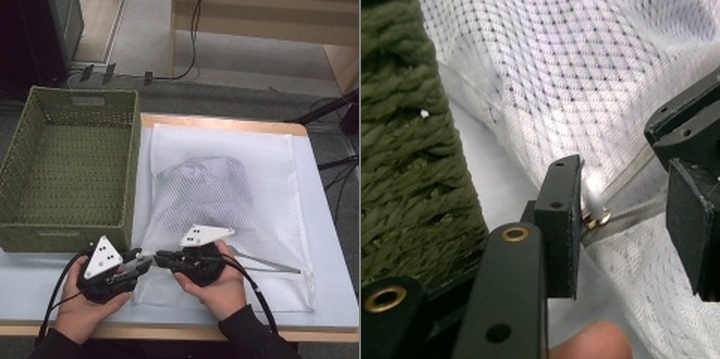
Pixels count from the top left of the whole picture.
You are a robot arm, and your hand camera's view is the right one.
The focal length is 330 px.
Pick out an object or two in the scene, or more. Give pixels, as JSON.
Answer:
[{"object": "small brass zipper slider", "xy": [601, 220]}]

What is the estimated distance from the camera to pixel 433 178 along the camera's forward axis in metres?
0.085

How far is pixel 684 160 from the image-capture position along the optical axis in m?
0.090

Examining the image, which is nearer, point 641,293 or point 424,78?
point 424,78

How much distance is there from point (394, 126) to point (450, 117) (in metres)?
0.011

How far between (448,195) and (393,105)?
3.0 cm

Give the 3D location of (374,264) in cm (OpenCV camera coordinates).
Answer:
(-4.2, 2.1, 9.0)

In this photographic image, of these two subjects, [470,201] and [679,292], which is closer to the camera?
[470,201]

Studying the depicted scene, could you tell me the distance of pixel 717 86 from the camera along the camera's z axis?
0.340ft

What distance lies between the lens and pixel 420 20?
6.1 cm

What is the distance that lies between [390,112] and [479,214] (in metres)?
0.044

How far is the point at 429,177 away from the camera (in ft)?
0.275

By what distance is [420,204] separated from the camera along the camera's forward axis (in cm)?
8.8

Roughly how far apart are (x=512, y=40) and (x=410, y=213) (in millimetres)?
103

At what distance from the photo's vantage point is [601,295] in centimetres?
12.9

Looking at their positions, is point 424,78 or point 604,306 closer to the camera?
point 424,78

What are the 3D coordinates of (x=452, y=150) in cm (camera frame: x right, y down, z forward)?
(-2.0, -0.7, 8.2)

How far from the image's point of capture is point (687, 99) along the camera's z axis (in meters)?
0.109
